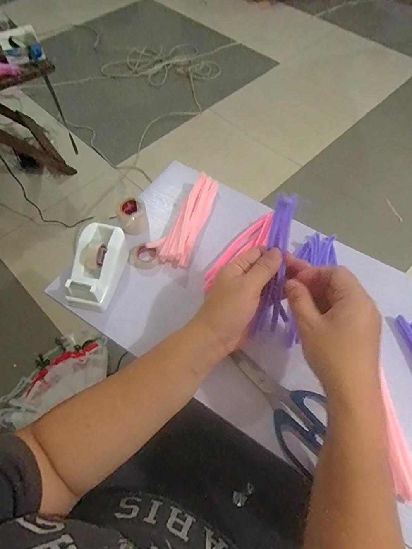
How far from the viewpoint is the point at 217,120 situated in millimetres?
1535

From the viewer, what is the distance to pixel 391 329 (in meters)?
0.386

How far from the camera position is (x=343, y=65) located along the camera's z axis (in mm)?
2090

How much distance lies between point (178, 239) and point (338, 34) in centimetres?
232.3

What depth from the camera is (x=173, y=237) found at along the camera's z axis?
422mm

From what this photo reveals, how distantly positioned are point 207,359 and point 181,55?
1.877m

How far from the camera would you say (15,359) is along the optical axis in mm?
1111

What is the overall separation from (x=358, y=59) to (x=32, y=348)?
2425 mm

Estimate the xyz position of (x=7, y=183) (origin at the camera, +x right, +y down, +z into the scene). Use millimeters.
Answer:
(-799, -368, 1307)

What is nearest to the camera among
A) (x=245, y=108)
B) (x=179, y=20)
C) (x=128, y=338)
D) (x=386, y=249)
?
(x=128, y=338)

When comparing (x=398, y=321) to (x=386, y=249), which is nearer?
(x=398, y=321)

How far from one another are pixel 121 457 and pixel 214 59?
1.928 meters

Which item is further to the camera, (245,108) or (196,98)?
(196,98)

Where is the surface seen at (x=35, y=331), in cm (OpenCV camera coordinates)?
(-60.1, 20.2, 114.2)

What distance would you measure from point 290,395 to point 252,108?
1.484 m

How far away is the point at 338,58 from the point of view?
208.2cm

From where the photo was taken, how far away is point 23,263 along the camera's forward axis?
1.170 meters

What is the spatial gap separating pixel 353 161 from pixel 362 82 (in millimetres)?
1055

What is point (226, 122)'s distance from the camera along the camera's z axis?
153.1 cm

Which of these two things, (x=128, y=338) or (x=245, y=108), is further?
(x=245, y=108)

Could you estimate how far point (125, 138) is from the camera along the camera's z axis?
1.839m

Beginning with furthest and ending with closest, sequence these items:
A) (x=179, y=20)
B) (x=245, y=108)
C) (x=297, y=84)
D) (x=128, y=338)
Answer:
(x=297, y=84), (x=179, y=20), (x=245, y=108), (x=128, y=338)

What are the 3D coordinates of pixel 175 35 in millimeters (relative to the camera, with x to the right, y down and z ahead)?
(-161, -1247, 1691)
